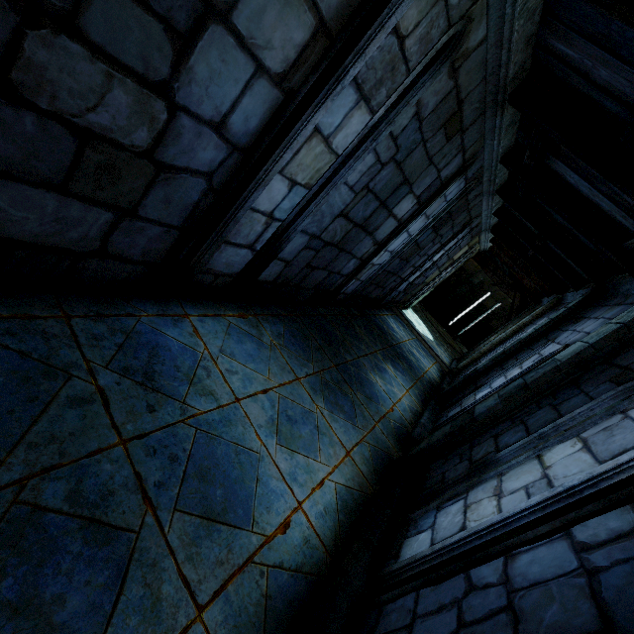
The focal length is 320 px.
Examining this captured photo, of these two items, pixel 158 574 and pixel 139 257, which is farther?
pixel 139 257

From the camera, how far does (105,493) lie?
1.78m

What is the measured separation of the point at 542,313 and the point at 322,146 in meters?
9.55

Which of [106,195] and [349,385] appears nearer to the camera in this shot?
[106,195]

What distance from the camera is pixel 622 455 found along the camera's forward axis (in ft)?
5.93

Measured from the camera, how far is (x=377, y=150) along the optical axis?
3561mm

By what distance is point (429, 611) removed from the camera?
1.77 metres

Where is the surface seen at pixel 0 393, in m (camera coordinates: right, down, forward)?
(-1.75, 0.42, 1.75)

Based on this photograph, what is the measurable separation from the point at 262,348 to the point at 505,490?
273 centimetres

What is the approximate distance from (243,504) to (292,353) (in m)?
2.20

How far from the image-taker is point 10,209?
1881 millimetres

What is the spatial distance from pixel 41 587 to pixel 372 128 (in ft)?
13.6

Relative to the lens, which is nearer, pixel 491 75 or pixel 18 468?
pixel 18 468

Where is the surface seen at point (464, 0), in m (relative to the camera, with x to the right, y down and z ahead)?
(1.23, -2.64, 2.65)

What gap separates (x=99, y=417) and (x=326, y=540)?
6.59ft

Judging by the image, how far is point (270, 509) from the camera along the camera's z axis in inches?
97.0

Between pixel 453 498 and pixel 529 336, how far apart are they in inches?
210

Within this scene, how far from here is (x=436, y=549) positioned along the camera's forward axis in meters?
2.21

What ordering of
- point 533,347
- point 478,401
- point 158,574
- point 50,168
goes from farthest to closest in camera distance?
point 533,347 → point 478,401 → point 50,168 → point 158,574

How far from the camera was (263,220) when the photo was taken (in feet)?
11.0

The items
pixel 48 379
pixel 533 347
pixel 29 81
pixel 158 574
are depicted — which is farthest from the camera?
pixel 533 347

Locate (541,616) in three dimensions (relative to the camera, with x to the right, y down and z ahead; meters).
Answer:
(0.93, 1.24, 1.31)

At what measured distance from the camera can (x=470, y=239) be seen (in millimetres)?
10383
